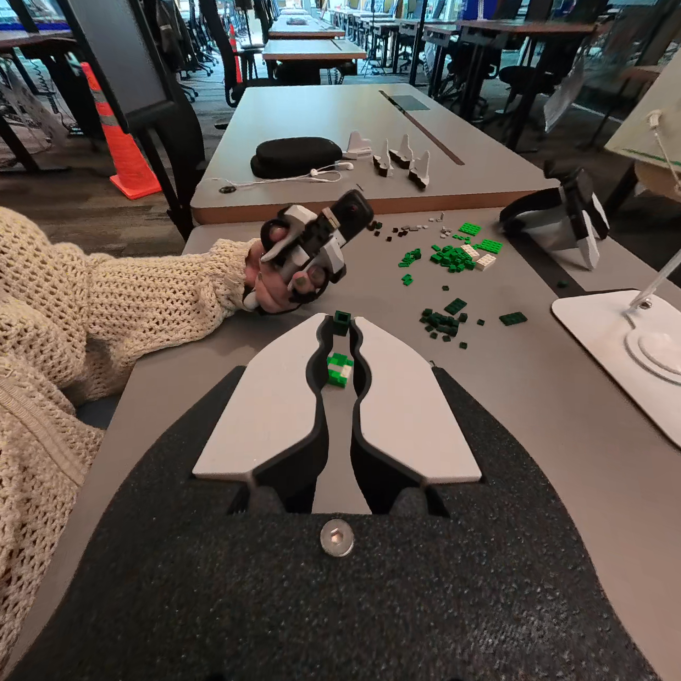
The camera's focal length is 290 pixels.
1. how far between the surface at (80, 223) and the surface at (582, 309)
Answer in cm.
261 cm
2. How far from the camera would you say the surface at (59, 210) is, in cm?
198 cm
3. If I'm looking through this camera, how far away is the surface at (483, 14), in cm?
255 cm
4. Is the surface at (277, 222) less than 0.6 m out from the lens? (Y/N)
Y
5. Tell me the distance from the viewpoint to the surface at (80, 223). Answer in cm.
187 cm
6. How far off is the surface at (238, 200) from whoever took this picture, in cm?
54 cm
